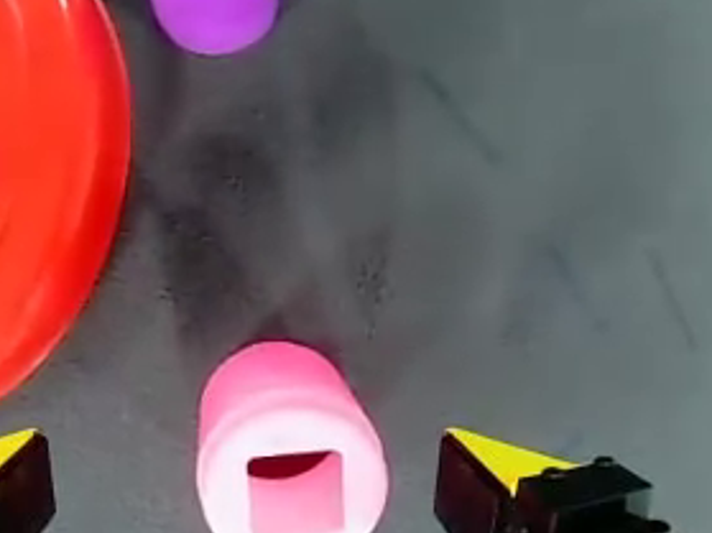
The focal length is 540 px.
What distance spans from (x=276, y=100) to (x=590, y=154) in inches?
3.99

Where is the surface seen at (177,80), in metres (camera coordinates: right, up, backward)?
(-0.048, 0.051, -0.135)

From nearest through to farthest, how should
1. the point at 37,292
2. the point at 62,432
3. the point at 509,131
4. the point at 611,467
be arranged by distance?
the point at 611,467 → the point at 37,292 → the point at 62,432 → the point at 509,131

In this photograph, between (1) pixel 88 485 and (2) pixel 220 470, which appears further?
(1) pixel 88 485

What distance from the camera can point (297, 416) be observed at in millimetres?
90

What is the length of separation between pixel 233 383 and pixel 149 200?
5.6cm

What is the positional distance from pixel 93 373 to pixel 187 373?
26 millimetres

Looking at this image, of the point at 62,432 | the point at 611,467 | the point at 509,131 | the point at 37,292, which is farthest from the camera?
the point at 509,131

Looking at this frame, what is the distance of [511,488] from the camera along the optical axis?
3.18 inches

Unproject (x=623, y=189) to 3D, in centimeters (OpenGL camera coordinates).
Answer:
(9.2, 2.5, -16.5)

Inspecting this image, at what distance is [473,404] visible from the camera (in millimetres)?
154

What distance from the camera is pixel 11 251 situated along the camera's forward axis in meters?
0.106

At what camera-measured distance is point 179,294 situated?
0.136 metres

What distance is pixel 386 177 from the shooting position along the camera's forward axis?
0.148m

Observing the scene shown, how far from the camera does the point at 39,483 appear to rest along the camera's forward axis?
0.090 metres

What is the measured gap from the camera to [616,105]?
16.5 cm

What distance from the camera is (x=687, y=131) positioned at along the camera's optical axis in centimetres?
17.3

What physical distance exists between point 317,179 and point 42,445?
9.5 cm

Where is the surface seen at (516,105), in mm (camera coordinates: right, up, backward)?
(51, 48, -157)

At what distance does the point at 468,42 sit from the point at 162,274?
0.371 ft

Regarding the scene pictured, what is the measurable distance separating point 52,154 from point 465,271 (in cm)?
11.3

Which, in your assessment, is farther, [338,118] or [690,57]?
[690,57]

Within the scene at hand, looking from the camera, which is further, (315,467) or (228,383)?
(228,383)
